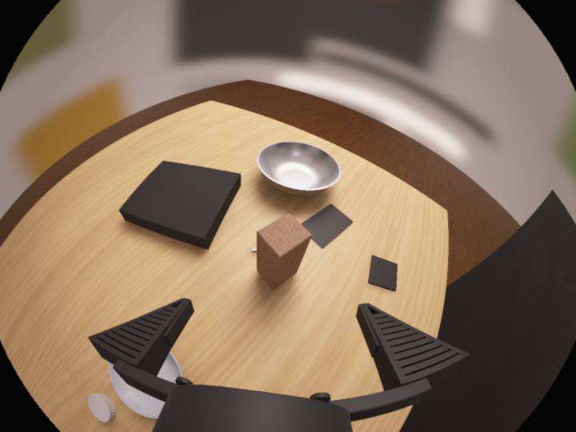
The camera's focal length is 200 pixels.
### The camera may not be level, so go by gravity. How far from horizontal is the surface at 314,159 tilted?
about 50 degrees

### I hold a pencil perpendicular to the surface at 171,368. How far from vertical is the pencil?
about 0 degrees

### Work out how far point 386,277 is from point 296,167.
about 0.271 m

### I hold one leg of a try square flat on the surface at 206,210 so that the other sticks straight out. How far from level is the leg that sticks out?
about 90 degrees

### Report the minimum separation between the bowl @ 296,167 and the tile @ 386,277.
about 0.129 m

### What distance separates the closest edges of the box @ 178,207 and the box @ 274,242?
about 0.074 m

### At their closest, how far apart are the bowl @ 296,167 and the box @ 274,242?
about 0.092 m

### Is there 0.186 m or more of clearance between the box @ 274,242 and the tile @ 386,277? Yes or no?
no

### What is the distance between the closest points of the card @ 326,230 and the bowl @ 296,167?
about 0.028 m

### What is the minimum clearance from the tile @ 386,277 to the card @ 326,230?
about 0.061 m

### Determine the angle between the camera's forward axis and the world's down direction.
about 41 degrees

